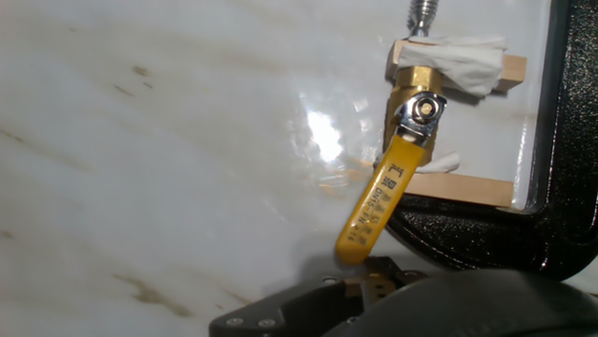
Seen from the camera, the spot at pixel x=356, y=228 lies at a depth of 0.226 metres.
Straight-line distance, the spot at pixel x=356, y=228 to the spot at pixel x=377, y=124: 0.077 metres.
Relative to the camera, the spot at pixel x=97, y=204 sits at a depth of 0.276 metres.
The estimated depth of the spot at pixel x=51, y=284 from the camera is 0.275 metres.
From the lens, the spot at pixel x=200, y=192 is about 0.273 metres away.
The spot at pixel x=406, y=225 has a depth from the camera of 0.250 metres.
